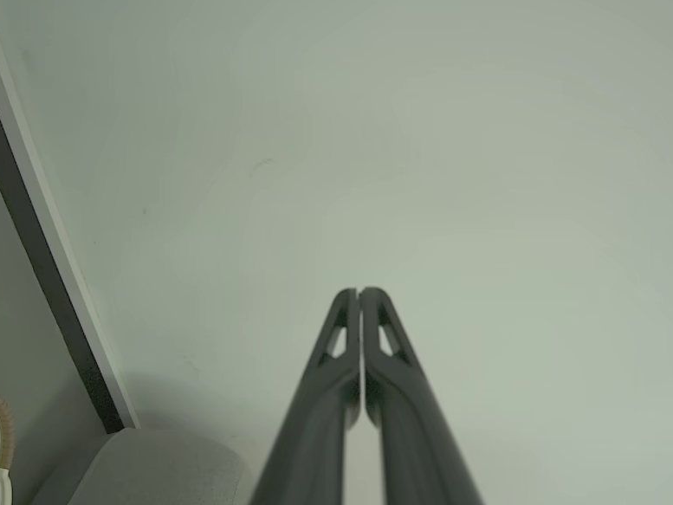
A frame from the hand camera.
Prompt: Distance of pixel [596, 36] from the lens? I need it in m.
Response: ~0.476 meters

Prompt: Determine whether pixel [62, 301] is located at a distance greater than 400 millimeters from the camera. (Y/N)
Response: Y

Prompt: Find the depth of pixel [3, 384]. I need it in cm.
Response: ~60.4 centimeters

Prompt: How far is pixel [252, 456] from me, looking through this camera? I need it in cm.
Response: ~86.9 centimeters

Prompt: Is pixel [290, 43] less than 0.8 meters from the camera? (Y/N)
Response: Y

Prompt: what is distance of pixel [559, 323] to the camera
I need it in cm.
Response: ~66.7 centimeters

